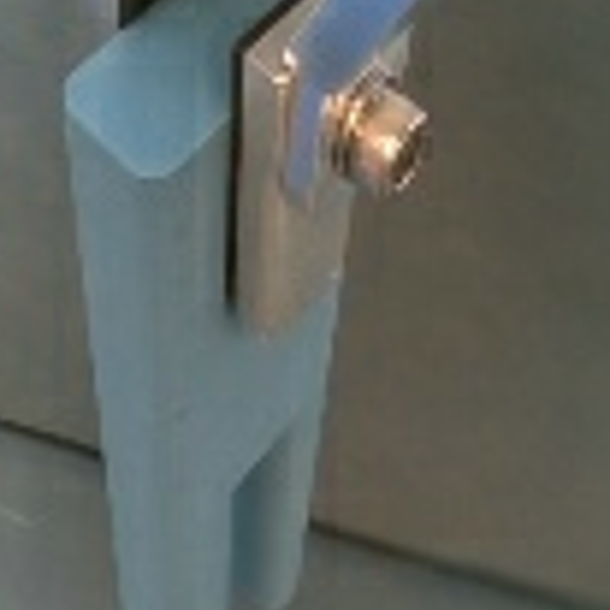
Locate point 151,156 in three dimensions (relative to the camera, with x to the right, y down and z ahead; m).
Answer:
(-0.021, -0.015, 0.126)

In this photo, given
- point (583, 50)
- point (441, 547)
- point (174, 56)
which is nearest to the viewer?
point (174, 56)

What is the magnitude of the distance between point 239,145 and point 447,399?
9.62 inches

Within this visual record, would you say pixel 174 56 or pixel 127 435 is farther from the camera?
pixel 127 435

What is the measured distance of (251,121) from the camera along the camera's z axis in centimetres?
12.8

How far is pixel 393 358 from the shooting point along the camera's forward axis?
1.189 feet

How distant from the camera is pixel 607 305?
1.179 ft

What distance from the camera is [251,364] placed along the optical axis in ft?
0.57

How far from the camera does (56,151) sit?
354 mm

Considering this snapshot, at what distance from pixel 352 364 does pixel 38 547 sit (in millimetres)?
135

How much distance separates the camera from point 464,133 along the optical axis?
1.155ft

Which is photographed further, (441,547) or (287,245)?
(441,547)

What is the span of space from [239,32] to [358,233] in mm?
225

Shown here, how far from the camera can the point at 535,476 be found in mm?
368

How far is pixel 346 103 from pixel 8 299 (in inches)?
10.66

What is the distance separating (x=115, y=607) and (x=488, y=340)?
162 millimetres

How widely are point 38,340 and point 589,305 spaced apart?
21.2cm

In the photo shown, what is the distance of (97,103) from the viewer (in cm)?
12.9

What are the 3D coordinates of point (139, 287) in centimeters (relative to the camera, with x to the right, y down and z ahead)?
(-2.5, -0.2, 13.9)

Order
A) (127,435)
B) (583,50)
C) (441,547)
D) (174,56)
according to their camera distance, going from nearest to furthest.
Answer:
(174,56)
(127,435)
(583,50)
(441,547)

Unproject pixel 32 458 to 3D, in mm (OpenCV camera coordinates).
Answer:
(-113, 48, 370)

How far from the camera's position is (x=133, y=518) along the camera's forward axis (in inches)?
7.17
